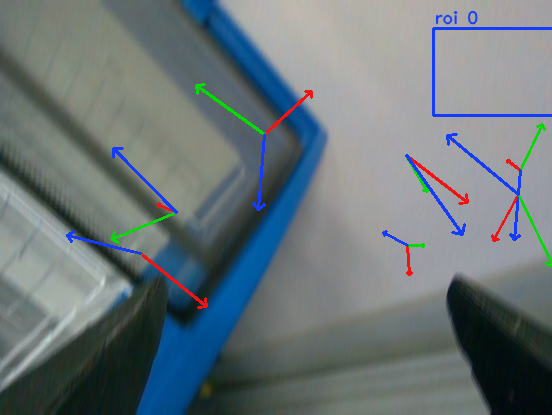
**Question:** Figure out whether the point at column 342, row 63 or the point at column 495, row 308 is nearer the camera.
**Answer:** point at column 495, row 308

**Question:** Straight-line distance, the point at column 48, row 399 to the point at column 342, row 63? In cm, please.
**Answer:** 54.0

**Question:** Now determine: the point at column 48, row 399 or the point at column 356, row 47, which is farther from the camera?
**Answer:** point at column 356, row 47

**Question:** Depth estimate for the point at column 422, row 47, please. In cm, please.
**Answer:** 45.6

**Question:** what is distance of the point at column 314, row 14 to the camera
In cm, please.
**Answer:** 49.8

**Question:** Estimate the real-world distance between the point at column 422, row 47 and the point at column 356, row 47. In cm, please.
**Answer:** 9.0

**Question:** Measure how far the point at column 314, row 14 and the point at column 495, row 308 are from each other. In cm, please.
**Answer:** 52.0

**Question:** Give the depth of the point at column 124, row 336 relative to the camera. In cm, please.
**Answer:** 7.7

